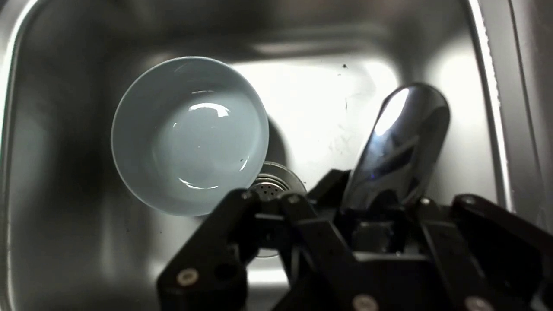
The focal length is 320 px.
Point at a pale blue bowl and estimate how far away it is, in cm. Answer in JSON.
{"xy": [190, 134], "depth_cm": 42.1}
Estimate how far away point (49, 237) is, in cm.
31.2
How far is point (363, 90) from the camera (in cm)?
41.2
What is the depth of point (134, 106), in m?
0.381
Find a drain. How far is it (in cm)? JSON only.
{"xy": [268, 188], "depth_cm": 41.2}
